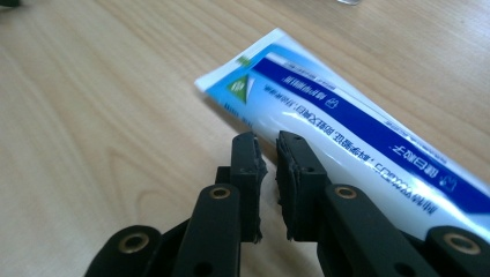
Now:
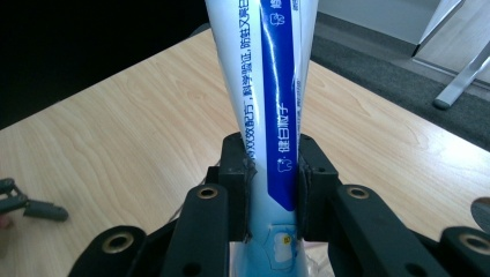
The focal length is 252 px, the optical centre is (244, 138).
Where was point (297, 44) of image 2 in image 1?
moved
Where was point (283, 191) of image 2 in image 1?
moved
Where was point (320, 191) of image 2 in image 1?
on the gripper
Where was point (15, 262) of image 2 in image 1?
out of view
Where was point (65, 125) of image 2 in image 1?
out of view
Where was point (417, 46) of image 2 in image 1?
out of view
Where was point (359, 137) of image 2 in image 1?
out of view
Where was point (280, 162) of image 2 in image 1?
moved
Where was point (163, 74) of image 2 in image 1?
out of view
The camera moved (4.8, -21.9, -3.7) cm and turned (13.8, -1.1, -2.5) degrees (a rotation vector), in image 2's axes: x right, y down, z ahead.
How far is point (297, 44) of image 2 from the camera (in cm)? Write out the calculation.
Match in image 1: it moved, so can't triangulate
Estimated depth ≈ 8.0 cm
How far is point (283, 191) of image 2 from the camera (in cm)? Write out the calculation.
Match in image 1: it moved, so can't triangulate
Estimated depth ≈ 8.4 cm
